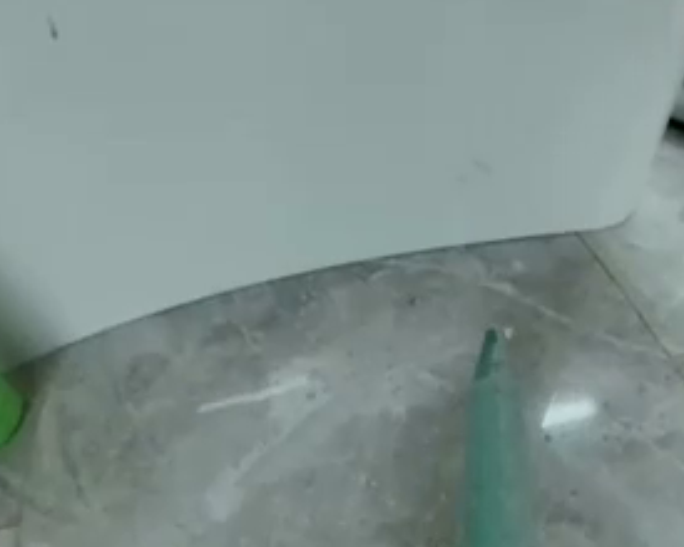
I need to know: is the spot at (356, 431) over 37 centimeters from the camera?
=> no
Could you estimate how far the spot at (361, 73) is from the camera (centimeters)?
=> 21.1 centimeters
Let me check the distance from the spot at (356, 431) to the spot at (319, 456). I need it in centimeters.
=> 2.1 centimeters
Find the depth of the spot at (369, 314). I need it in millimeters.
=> 232 millimeters
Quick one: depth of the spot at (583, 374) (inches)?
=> 6.6 inches
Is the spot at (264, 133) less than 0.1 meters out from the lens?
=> no
